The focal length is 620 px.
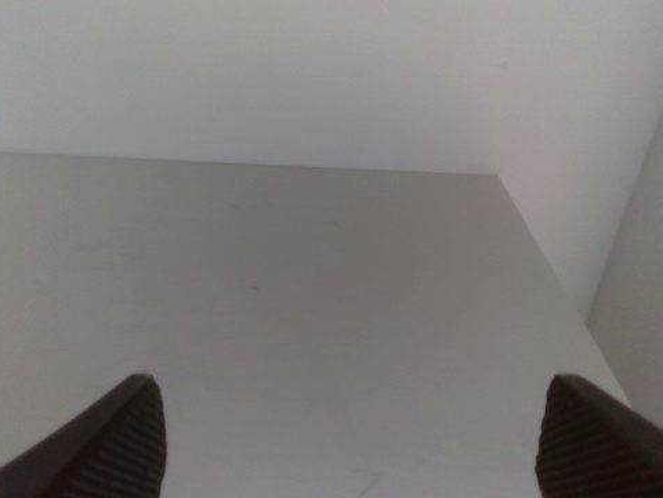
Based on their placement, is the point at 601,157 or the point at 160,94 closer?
the point at 160,94

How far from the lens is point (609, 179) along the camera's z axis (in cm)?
68.2

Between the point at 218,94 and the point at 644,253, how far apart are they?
18.20 inches

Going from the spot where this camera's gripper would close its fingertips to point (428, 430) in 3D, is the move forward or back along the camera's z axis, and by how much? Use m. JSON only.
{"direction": "forward", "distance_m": 0.234}

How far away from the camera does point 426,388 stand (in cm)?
38.1

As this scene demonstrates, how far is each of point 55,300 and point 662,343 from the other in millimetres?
549

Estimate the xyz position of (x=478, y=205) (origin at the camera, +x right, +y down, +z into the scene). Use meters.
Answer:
(0.141, -0.042, 0.601)

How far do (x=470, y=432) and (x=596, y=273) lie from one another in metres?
0.468

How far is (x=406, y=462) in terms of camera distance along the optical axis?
0.332 meters

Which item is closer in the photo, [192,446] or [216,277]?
[192,446]

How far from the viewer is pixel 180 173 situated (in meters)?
0.597

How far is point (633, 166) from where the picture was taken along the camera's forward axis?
0.674 meters

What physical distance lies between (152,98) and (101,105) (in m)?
0.050

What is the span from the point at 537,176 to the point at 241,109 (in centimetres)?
32.2

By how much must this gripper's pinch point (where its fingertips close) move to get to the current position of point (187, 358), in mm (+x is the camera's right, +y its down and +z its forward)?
(-94, 36, 264)

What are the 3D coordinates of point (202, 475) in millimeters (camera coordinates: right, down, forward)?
(-65, 113, 313)

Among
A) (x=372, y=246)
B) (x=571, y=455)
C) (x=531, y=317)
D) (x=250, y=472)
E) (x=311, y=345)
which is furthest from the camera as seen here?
(x=372, y=246)

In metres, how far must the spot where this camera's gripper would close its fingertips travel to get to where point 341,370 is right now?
0.272

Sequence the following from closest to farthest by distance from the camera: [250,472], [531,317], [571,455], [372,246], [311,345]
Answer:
1. [571,455]
2. [250,472]
3. [311,345]
4. [531,317]
5. [372,246]

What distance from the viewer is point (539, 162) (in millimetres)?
665

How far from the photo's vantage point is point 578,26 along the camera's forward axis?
0.587 meters

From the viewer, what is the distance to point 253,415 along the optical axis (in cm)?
35.0

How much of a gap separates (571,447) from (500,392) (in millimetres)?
290

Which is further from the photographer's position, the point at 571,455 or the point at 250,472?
the point at 250,472

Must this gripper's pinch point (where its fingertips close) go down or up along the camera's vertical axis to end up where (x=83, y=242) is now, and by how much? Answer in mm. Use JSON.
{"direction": "up", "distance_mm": 36}

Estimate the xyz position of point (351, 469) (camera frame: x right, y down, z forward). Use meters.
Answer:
(0.010, 0.114, 0.325)

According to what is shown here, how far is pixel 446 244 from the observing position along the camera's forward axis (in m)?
0.532
